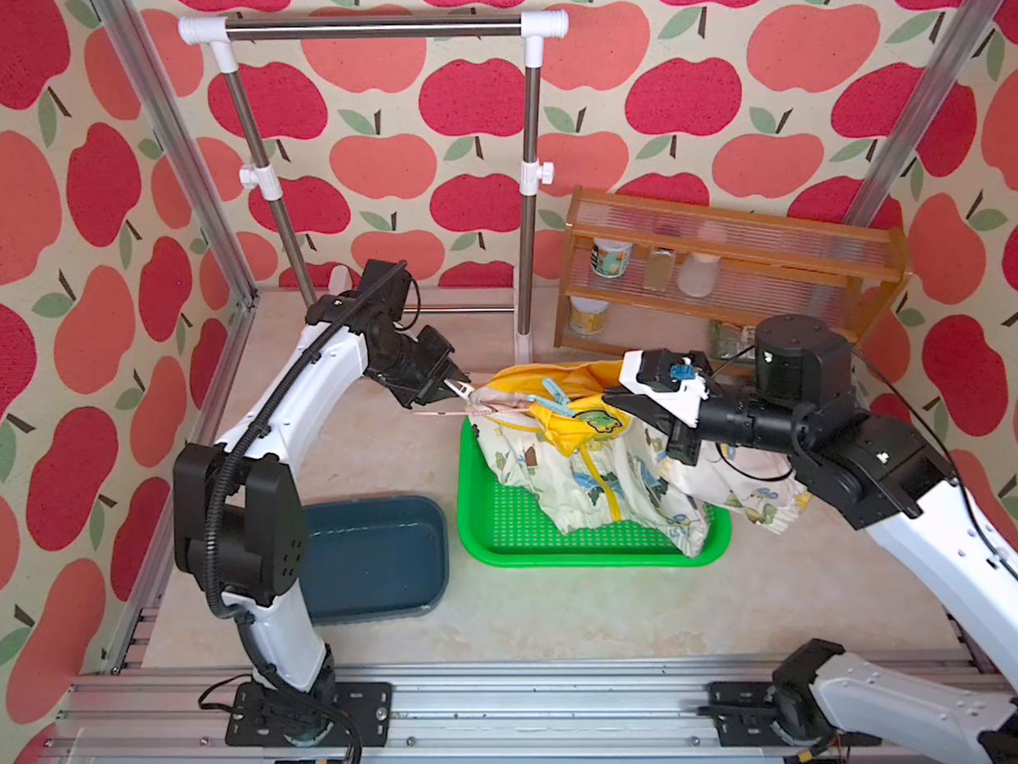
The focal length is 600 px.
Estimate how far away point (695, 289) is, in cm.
100.7
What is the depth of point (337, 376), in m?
0.586
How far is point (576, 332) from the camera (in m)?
1.145
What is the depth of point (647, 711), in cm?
76.8
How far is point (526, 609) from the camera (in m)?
0.837
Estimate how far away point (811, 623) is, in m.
0.826
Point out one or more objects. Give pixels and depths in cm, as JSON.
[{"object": "small glass jar", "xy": [660, 258], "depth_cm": 97.0}, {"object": "white plastic bottle", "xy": [697, 271], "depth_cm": 100.4}]
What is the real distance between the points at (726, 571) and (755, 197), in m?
0.666
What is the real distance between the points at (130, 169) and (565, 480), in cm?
80.4
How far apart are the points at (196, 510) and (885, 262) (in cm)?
95.3
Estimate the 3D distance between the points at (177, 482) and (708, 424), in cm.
46.0
